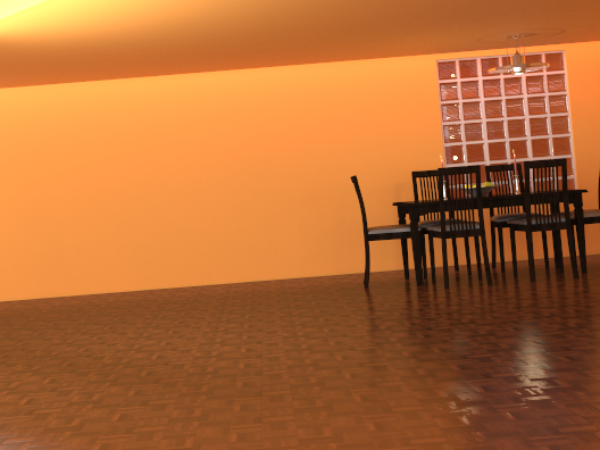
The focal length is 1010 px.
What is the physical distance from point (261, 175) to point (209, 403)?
191 inches

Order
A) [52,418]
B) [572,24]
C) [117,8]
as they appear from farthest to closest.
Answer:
[572,24], [117,8], [52,418]

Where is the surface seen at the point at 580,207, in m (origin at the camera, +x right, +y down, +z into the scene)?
(1.93, -0.13, 7.05)

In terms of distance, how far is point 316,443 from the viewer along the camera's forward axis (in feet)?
9.74

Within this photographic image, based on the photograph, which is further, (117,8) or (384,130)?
(384,130)

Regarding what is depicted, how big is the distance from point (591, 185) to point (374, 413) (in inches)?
224

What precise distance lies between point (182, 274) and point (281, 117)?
1.54 m

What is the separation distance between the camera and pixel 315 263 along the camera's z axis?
331 inches

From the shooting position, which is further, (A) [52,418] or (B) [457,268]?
(B) [457,268]

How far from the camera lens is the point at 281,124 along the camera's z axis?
835 centimetres

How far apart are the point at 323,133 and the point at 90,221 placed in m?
2.07

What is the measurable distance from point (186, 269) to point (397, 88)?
2.31 metres

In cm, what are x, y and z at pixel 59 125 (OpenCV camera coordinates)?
(-200, -83, 828)

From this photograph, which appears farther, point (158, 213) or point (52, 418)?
point (158, 213)

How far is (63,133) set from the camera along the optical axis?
8.28 metres

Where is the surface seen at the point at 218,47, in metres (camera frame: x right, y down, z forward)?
(-0.54, -1.18, 6.60)

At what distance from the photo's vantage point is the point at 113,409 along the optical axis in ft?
12.0

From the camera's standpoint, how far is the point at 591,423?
2.98 m

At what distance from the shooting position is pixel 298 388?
3800 millimetres

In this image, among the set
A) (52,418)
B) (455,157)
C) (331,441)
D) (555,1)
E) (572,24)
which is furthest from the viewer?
(455,157)

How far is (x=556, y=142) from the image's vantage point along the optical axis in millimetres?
8458

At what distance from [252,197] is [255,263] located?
55 cm

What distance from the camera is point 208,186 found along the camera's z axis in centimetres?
834
